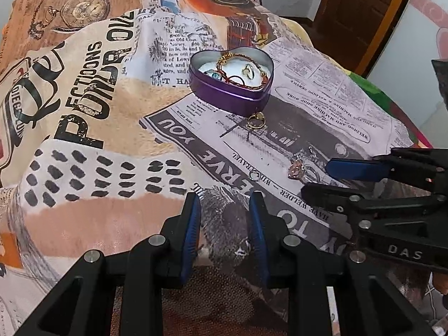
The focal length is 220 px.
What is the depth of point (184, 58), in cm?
27.6
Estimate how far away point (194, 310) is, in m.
0.088
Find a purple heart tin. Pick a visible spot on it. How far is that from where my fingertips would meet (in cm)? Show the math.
Where the fingertips would meet: pixel (225, 201), depth ≈ 13.1 cm
Purple heart tin: pixel (232, 98), depth ≈ 21.9 cm
Forward = object depth - fingertip depth = 21.9 - 13.1 = 8.8 cm
Right of the fingertips ≈ 0.6 cm
Down from the fingertips ≈ -8.1 cm
Distance = sqrt(forward^2 + right^2 + down^2) = sqrt(8.8^2 + 0.6^2 + (-8.1)^2) = 12.0 cm
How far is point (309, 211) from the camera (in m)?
0.157
